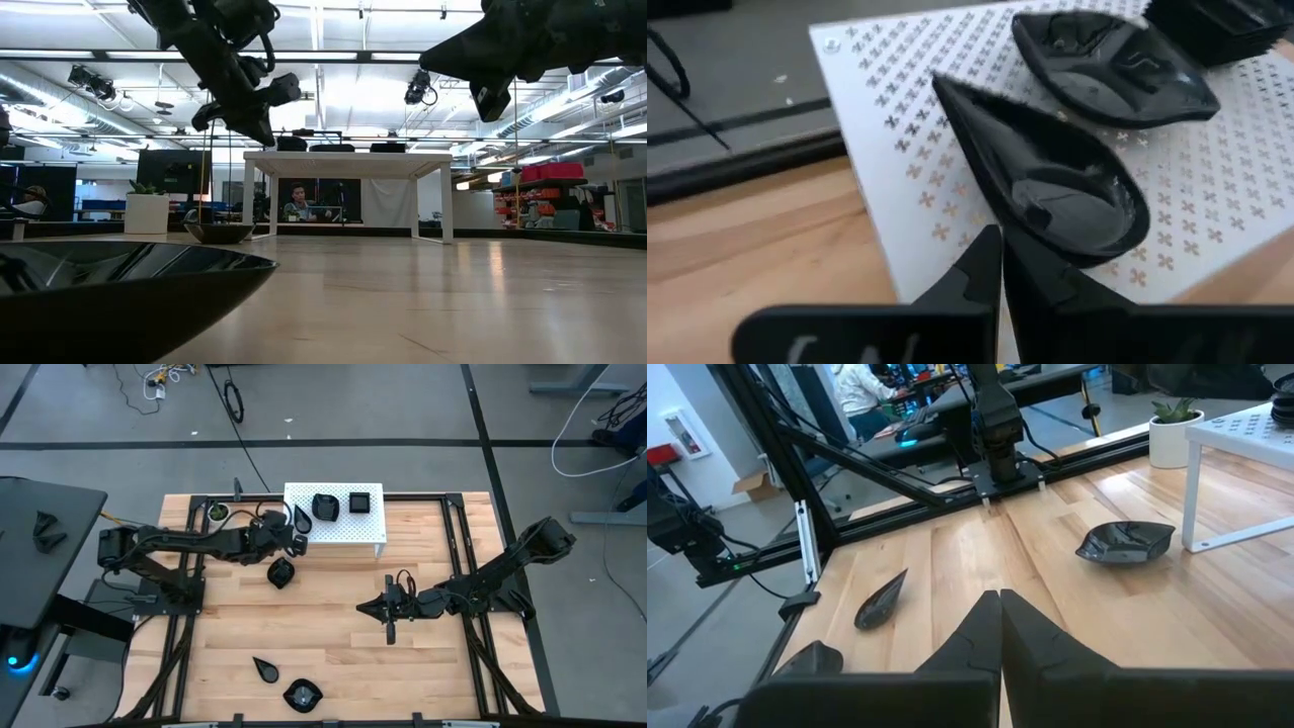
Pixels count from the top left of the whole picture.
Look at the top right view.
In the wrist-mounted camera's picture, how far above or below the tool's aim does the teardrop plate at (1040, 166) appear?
Up: 2 cm.
